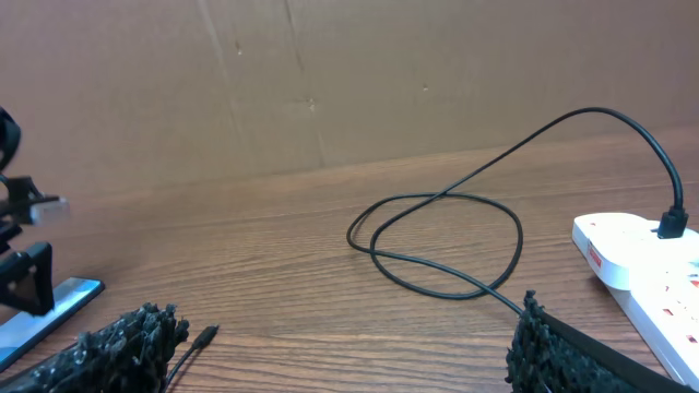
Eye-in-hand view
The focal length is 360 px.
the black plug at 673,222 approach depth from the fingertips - 164 mm
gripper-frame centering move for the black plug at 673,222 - right 247 mm; down 59 mm
